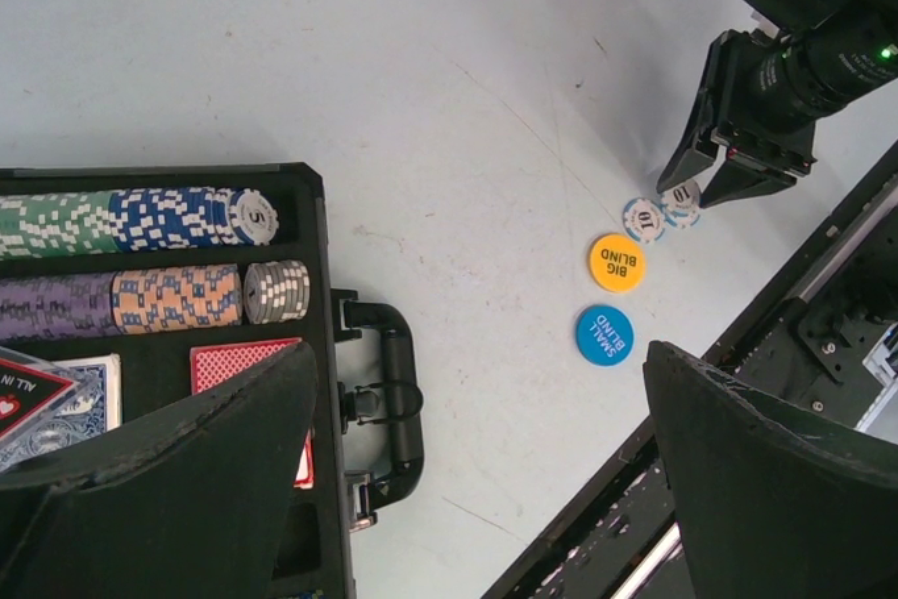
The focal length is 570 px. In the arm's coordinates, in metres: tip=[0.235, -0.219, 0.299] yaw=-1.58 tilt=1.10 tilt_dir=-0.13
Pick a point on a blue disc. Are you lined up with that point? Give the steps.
Blue disc: pixel (603, 332)
Spot straight below the gripper: (398, 383)
Error right in the image ≈ 0.169 m
Error up in the image ≈ 0.043 m
Image right, in the arm's axes = (cos(yaw), sin(yaw)) = (cos(-1.58), sin(-1.58)) = (-0.009, -1.000)
Image up, in the arm's axes = (-sin(yaw), cos(yaw)) = (1.000, -0.009)
Move = error right * image right + error up * image up = 0.169 * (-0.009, -1.000) + 0.043 * (1.000, -0.009) = (0.041, -0.169) m
Target = tip + move = (0.235, -0.219) + (0.041, -0.169) = (0.276, -0.388) m
Length of the move = sqrt(0.041^2 + (-0.169)^2) = 0.174 m
Lined up (within 0.02 m)? 0.174 >= 0.02, so no
